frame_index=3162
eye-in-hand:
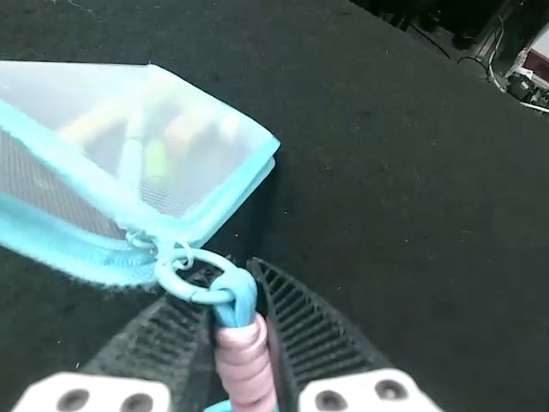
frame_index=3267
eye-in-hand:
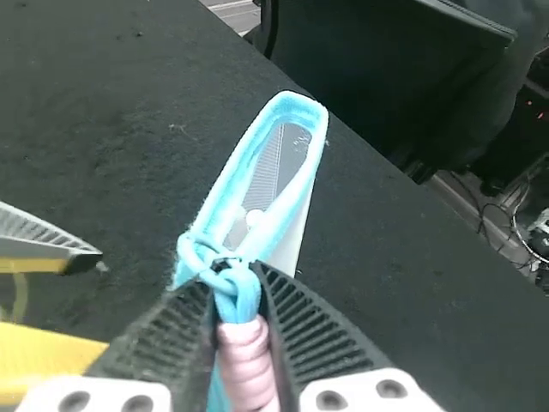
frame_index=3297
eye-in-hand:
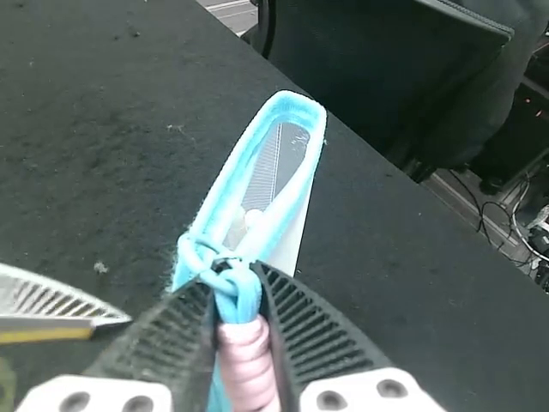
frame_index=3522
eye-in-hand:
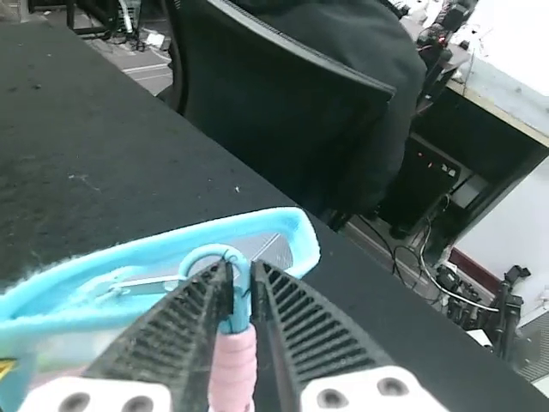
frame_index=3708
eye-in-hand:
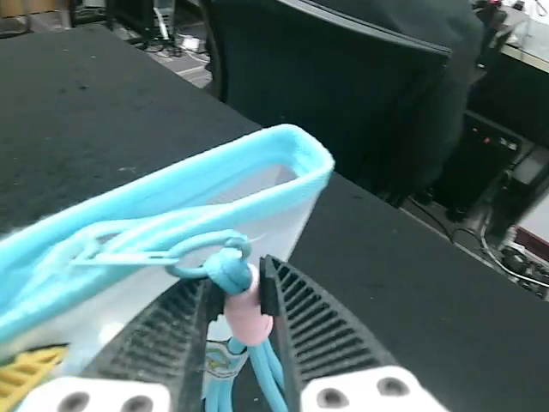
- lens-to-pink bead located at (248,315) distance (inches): 5
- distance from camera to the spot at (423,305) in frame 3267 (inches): 15
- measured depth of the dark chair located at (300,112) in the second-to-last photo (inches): 25
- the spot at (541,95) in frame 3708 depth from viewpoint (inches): 46
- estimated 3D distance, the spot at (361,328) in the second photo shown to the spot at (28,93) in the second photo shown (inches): 16
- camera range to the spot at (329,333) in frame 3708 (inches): 4
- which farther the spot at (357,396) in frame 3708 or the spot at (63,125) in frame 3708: spot at (63,125) in frame 3708
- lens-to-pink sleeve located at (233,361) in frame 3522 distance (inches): 6
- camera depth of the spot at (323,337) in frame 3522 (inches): 4
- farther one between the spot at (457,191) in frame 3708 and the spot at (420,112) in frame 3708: spot at (457,191) in frame 3708
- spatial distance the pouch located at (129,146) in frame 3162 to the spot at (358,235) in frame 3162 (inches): 7
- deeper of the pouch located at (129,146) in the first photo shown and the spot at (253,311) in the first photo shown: pouch located at (129,146) in the first photo shown
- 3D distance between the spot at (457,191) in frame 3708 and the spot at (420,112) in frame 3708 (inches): 33
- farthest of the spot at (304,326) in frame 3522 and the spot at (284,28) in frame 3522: spot at (284,28) in frame 3522
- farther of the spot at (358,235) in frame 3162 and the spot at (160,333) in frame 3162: spot at (358,235) in frame 3162
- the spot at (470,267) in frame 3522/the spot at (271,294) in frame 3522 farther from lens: spot at (470,267) in frame 3522
